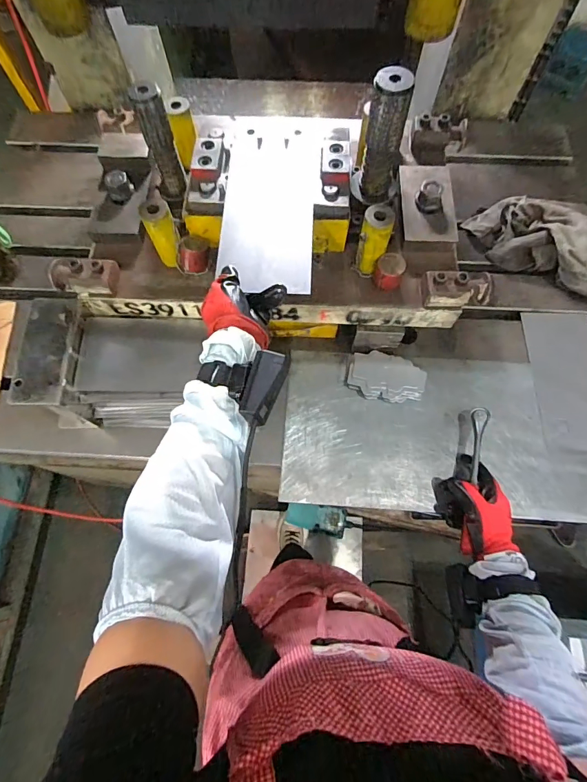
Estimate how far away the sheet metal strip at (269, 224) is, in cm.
53.3
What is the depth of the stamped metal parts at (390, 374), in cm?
65.6
